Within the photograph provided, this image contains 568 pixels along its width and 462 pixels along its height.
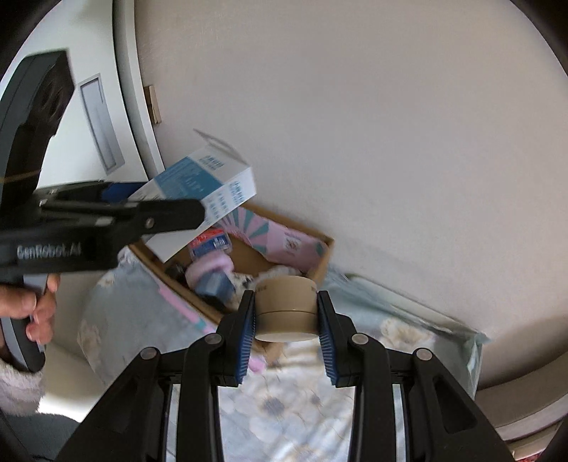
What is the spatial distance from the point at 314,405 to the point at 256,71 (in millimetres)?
409

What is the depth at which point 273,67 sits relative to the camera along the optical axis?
17.6 centimetres

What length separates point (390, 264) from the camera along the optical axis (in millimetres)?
271

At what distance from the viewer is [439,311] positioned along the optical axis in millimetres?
264

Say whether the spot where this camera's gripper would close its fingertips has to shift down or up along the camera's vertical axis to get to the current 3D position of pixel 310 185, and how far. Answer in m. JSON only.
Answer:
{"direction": "up", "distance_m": 0.105}

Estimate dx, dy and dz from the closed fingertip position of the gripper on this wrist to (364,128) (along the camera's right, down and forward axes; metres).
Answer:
(0.079, -0.145, 0.049)

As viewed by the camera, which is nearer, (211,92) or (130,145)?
(211,92)

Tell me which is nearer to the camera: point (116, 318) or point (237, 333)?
point (237, 333)

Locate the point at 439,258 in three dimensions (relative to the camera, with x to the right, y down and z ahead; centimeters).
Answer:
(19.5, 2.0, 21.7)

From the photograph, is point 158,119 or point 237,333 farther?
point 158,119

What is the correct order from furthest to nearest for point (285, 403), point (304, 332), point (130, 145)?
point (130, 145) → point (285, 403) → point (304, 332)

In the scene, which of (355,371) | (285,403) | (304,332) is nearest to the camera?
(355,371)

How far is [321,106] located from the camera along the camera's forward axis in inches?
7.31

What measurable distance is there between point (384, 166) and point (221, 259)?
0.262m

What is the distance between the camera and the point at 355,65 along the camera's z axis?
0.139 metres

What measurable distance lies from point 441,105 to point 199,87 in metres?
0.295

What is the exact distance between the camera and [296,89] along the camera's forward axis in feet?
0.605

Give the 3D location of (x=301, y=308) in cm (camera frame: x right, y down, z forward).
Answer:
(1.0, 3.2, 10.2)

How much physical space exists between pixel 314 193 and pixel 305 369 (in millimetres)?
233

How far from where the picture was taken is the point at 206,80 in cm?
22.4

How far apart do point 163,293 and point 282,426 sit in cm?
27.8

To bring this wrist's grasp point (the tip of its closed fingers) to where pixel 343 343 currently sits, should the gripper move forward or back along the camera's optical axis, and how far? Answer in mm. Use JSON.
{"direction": "back", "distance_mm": 52}

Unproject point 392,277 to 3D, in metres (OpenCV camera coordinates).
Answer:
(0.160, 0.052, 0.283)

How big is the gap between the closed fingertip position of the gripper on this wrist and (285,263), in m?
0.226

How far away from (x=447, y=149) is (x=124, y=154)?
19.57 inches

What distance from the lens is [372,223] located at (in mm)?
247

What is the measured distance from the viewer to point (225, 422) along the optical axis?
8.14 inches
